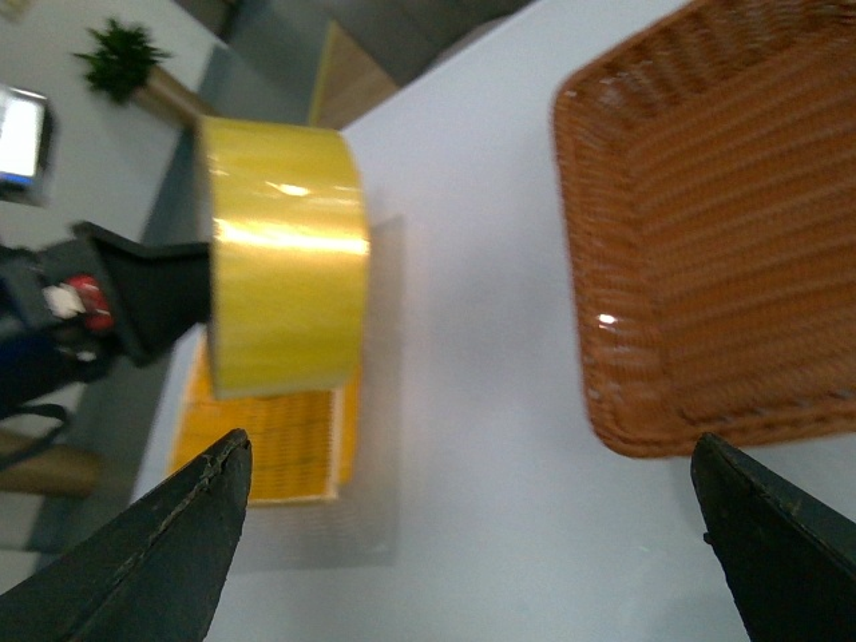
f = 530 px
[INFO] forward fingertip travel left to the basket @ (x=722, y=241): 27.8 cm
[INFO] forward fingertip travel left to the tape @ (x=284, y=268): 8.8 cm
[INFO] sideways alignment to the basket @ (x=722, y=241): right by 19.9 cm
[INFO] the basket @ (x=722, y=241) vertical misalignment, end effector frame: down by 6.5 cm
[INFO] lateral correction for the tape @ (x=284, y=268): left
